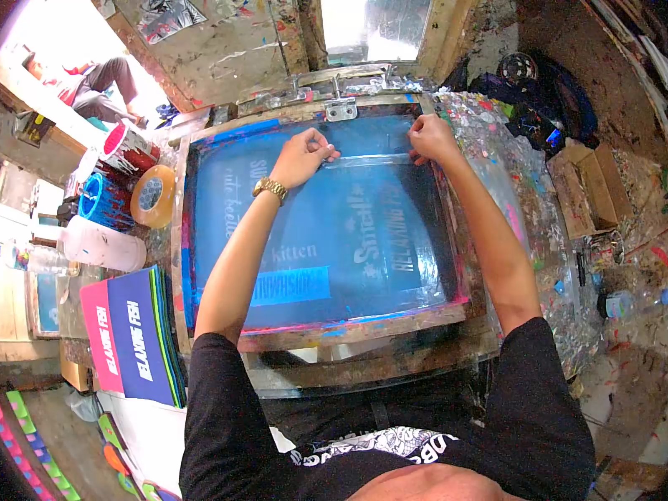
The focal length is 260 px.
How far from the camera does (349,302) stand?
436 millimetres

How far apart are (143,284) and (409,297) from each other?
0.531 metres

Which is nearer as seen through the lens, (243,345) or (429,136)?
(429,136)

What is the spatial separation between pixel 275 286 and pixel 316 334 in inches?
4.54

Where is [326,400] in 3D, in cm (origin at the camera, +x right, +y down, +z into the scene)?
(-1.6, 27.8, 41.8)

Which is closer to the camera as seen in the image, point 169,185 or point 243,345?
point 243,345

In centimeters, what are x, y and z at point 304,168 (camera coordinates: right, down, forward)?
(-4.6, -12.8, 38.6)

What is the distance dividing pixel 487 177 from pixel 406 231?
0.743ft

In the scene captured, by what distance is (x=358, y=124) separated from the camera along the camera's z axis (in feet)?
1.554

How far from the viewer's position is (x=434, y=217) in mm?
450

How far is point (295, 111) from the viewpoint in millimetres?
463

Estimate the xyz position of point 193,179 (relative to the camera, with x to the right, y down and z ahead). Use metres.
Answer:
(-0.310, -0.155, 0.488)

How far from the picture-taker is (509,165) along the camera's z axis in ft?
1.489

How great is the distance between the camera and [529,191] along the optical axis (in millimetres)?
442

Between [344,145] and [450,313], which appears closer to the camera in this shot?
[450,313]

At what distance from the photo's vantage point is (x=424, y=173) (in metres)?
0.463

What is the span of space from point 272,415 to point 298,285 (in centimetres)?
29.0

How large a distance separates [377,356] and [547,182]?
553mm

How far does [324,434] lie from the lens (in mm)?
412

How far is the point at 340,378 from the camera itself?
1.374 feet

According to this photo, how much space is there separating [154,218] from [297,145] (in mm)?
334
